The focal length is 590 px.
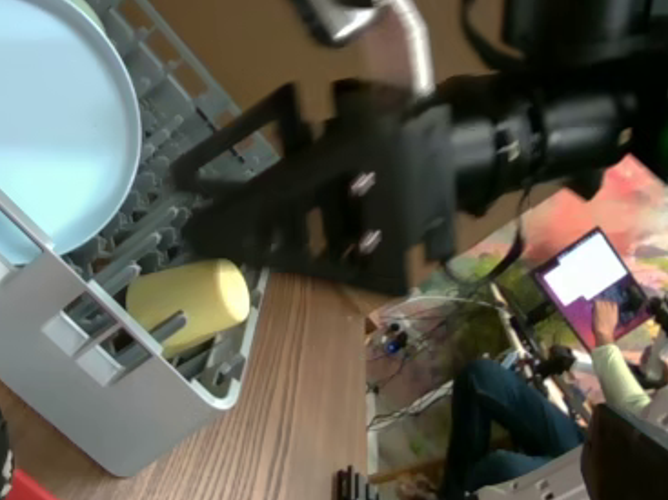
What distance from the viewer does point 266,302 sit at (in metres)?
0.763

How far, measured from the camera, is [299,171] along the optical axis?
0.192 metres

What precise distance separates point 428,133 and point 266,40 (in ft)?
2.094

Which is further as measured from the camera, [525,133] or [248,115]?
[248,115]

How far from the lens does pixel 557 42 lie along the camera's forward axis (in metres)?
0.241

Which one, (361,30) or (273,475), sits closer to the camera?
(361,30)

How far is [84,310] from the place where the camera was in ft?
1.218

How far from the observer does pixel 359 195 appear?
19.9 cm

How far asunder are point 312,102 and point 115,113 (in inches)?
18.69

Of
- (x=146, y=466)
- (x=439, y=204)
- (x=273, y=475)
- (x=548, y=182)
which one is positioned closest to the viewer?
(x=439, y=204)

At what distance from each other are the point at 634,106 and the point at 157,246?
450mm

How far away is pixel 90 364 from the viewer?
0.380 m

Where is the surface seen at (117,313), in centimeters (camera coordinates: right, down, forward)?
(-13.5, 3.9, 36.2)

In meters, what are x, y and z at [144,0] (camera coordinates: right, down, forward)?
(-0.243, -0.321, 0.730)

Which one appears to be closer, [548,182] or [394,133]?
[394,133]

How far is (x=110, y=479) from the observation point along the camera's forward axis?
416 millimetres

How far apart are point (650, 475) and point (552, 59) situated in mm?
204

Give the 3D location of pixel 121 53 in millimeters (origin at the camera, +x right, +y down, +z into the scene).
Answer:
(-271, -251, 726)

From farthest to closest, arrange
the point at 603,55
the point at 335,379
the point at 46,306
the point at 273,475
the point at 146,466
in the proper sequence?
the point at 335,379
the point at 273,475
the point at 146,466
the point at 46,306
the point at 603,55

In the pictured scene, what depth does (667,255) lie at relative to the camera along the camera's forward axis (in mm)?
2658

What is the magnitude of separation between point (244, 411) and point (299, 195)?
1.457 feet

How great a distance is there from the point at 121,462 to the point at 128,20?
22.04 inches

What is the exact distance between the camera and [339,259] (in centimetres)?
20.7
